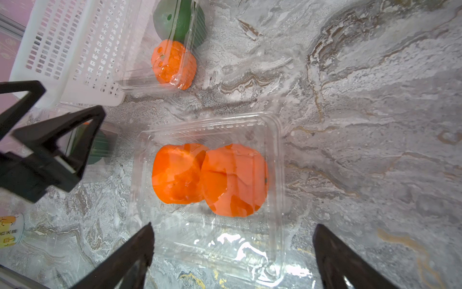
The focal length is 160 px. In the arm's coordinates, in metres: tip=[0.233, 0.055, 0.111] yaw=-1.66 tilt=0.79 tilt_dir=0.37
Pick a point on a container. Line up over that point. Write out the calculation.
Container: pixel (238, 246)
Where the gripper would land: (268, 208)
Error right in the image ≈ -0.038 m
Error up in the image ≈ -0.043 m
Image right, in the arm's axes = (cos(yaw), sin(yaw)) = (cos(-1.66), sin(-1.66)) = (-0.089, -0.996)
Image up, in the arm's axes = (-sin(yaw), cos(yaw)) = (0.996, -0.089)
Move = error right × image right + error up × image up = -0.038 × (-0.089, -0.996) + (-0.043) × (0.996, -0.089) = (-0.039, 0.042) m
New position = tip + move = (0.233, 0.055) + (-0.039, 0.042) = (0.194, 0.097) m
Length of the move = √((-0.039)² + 0.042²) = 0.057 m
Lined up already (within 0.02 m)? 0.057 ≥ 0.02, so no
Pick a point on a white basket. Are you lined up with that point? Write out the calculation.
White basket: pixel (71, 47)
Where the gripper would land: (268, 208)
Error right in the image ≈ -0.247 m
Error up in the image ≈ 0.197 m
Image right, in the arm's axes = (cos(yaw), sin(yaw)) = (cos(-1.66), sin(-1.66)) = (-0.089, -0.996)
Image up, in the arm's axes = (-sin(yaw), cos(yaw)) = (0.996, -0.089)
Move = error right × image right + error up × image up = -0.247 × (-0.089, -0.996) + 0.197 × (0.996, -0.089) = (0.218, 0.228) m
New position = tip + move = (0.233, 0.055) + (0.218, 0.228) = (0.451, 0.283) m
Length of the move = √(0.218² + 0.228²) = 0.315 m
Lined up (within 0.02 m)? 0.315 ≥ 0.02, so no
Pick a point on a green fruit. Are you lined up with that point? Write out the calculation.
Green fruit: pixel (164, 13)
Where the gripper would land: (268, 208)
Error right in the image ≈ -0.128 m
Error up in the image ≈ 0.250 m
Image right, in the arm's axes = (cos(yaw), sin(yaw)) = (cos(-1.66), sin(-1.66)) = (-0.089, -0.996)
Image up, in the arm's axes = (-sin(yaw), cos(yaw)) = (0.996, -0.089)
Move = error right × image right + error up × image up = -0.128 × (-0.089, -0.996) + 0.250 × (0.996, -0.089) = (0.260, 0.105) m
New position = tip + move = (0.233, 0.055) + (0.260, 0.105) = (0.493, 0.160) m
Length of the move = √(0.260² + 0.105²) = 0.280 m
Lined up (within 0.02 m)? 0.280 ≥ 0.02, so no
